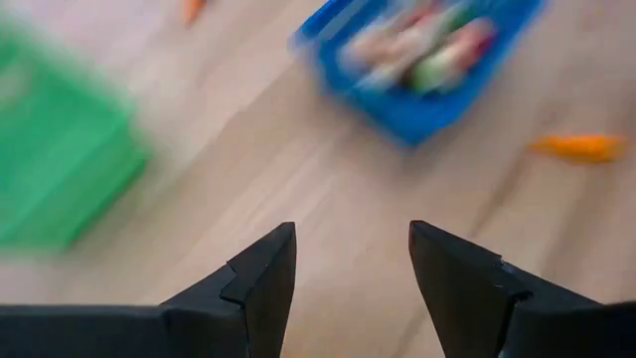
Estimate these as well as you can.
Query: Say the move that gets the fingers lined up with the blue basket at <402, 113>. (in millimetres) Answer in a sentence.
Result: Before approaching the blue basket at <402, 113>, the arm must first move 37 mm to the right and 29 mm up.
Query: What planar move lines the claw up with the green basket at <72, 135>, no forward motion in millimetres? Answer in a sentence.
Result: Aiming the tool tip at the green basket at <72, 135> without moving forward requires 205 mm to the left and 5 mm up.
Query: What is the depth value of the blue basket at <402, 113> in millimetres? Answer in a sentence.
Result: In this image, the depth of the blue basket at <402, 113> is roughly 187 mm.
